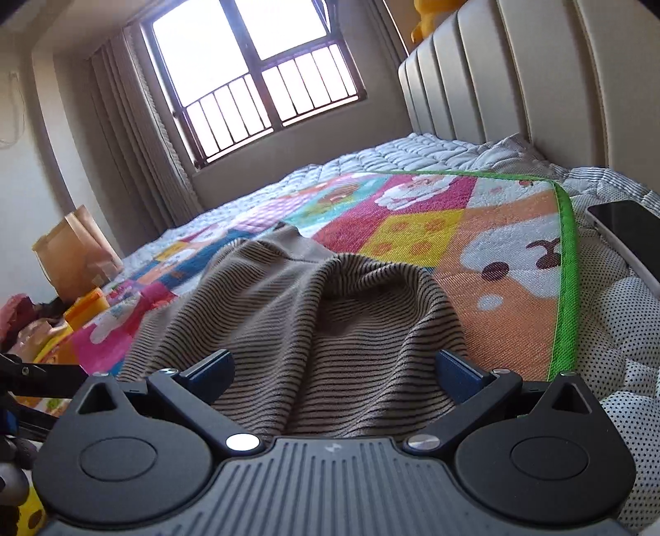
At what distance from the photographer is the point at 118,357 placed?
30.9 cm

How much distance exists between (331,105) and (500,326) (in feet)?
7.16

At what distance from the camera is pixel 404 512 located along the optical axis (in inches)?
1.49

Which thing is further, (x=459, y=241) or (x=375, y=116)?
(x=375, y=116)

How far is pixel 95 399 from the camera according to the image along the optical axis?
0.201ft

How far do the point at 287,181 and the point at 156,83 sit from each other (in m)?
1.75

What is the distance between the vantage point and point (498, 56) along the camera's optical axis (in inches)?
14.25

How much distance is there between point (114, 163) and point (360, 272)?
2.59 meters

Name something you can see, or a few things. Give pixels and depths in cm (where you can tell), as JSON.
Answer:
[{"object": "paper bag", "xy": [70, 252], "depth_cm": 86.4}, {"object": "quilt", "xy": [412, 231], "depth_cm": 29.9}, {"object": "phone", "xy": [626, 231]}, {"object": "window", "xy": [255, 70]}]

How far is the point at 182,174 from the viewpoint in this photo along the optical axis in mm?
2014

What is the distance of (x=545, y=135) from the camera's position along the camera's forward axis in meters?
0.34

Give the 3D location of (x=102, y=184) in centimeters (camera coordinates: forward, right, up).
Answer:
(172.0, -171.4, 70.9)

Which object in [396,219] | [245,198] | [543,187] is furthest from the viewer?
[245,198]

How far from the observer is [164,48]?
1.67 meters

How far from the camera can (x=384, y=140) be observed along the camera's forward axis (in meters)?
1.95

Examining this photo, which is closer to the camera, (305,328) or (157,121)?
(305,328)

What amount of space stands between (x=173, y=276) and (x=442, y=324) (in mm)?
453

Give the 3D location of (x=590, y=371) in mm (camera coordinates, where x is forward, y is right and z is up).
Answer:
(103, 121, -43)
